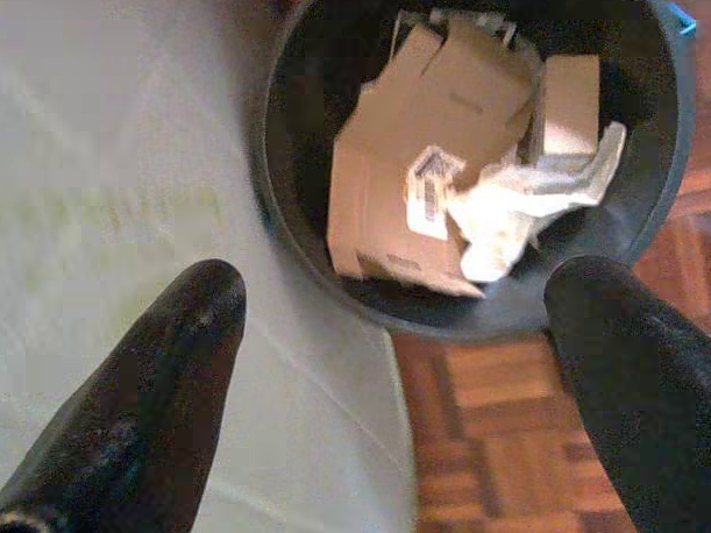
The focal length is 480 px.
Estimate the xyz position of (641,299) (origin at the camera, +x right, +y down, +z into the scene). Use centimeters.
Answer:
(4.7, 0.5, 7.6)

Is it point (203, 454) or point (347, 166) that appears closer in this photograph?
point (203, 454)

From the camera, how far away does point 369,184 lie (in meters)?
0.44

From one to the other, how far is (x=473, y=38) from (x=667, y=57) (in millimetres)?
159

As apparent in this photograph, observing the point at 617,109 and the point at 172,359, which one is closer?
the point at 172,359

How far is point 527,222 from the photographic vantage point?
0.42 meters

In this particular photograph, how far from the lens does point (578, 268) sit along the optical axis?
95 mm

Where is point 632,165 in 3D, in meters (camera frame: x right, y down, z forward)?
(0.208, -0.076, 0.349)

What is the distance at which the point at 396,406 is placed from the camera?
645 mm

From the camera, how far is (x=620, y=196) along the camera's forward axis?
1.170 ft

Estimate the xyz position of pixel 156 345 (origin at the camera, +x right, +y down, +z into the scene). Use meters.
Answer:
(-0.029, 0.011, 0.070)

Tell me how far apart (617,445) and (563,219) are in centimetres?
37.2

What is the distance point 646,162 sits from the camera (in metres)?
0.33

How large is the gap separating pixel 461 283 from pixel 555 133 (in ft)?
0.50

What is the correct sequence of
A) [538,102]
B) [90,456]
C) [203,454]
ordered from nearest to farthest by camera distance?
[90,456] < [203,454] < [538,102]

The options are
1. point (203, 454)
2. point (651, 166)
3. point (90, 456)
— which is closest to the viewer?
point (90, 456)

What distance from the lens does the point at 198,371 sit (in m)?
0.07

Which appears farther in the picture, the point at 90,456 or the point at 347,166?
the point at 347,166

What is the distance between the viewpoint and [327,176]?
1.467ft

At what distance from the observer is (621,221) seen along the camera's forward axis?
1.143ft

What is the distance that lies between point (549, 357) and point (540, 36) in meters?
0.39

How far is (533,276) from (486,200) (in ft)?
0.27

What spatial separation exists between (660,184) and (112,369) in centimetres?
35.0
